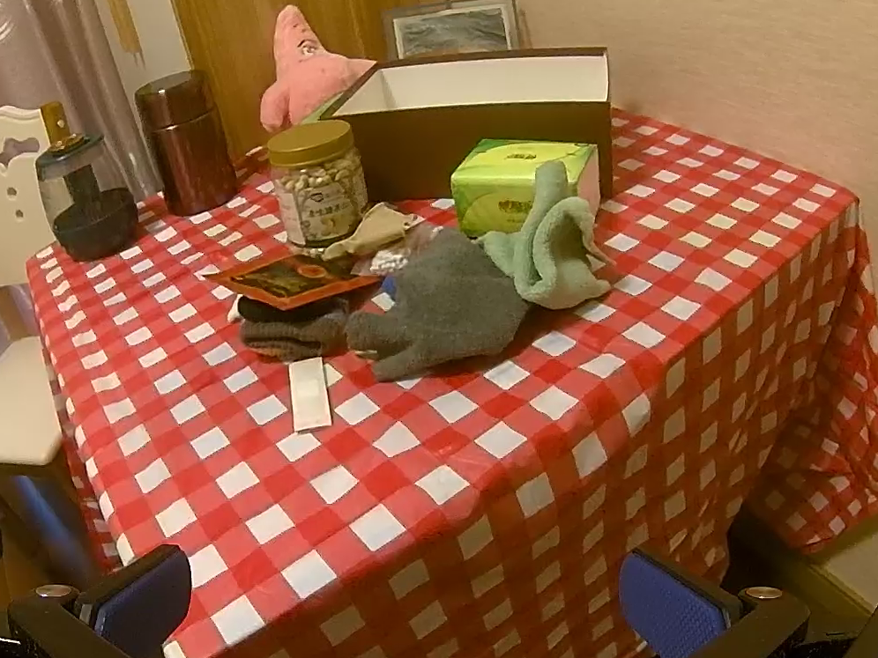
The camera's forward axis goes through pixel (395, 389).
xyz of the nut jar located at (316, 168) relative to the camera, in mm, axes x right, y down, z forward.
=> (-90, -234, 649)
From the gripper camera's point of view, where exactly is the green tissue pack? Please answer with x, y, z in mm using the axes x right, y down, z forward.
=> (88, -205, 629)
